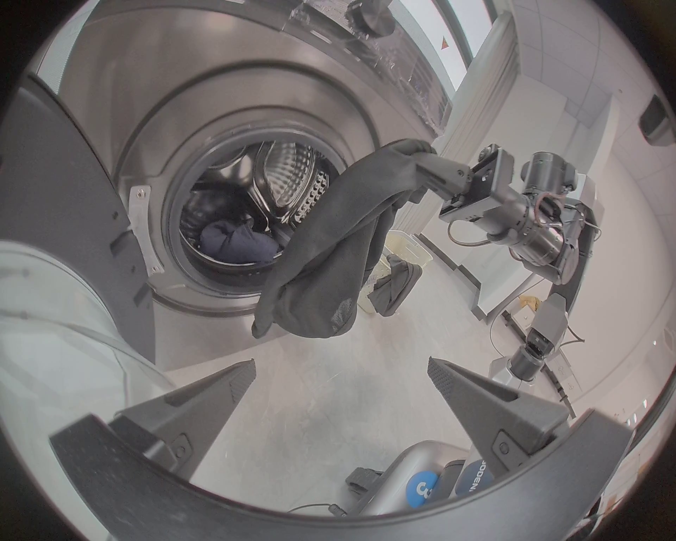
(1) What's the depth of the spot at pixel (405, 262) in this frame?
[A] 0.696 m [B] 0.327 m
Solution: A
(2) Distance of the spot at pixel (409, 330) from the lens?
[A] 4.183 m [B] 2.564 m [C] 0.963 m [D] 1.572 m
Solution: C
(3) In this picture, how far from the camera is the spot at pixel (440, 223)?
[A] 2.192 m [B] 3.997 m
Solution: A
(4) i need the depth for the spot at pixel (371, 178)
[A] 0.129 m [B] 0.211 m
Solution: A
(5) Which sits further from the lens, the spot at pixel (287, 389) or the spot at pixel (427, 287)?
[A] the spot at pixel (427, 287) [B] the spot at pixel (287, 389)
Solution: A
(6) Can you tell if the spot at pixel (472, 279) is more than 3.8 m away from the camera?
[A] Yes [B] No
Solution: B
